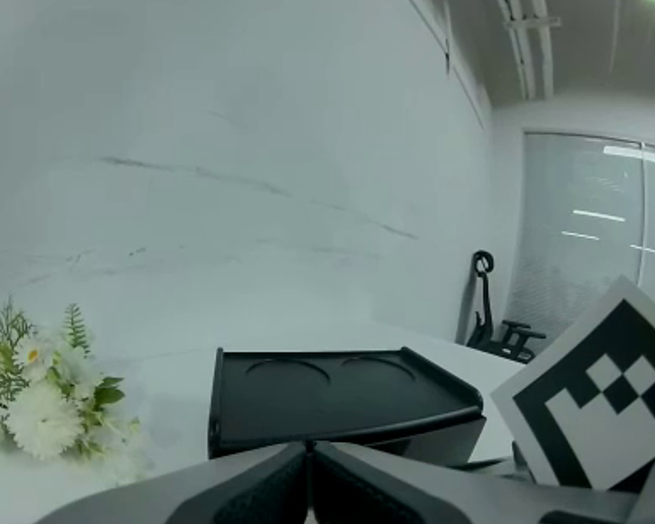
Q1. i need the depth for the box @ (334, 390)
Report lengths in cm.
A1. It's roughly 19.8 cm from the lens.

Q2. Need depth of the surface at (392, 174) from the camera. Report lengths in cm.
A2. That's 80.1 cm.

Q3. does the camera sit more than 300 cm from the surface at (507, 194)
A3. nope

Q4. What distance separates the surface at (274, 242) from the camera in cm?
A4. I'd estimate 49.1 cm.

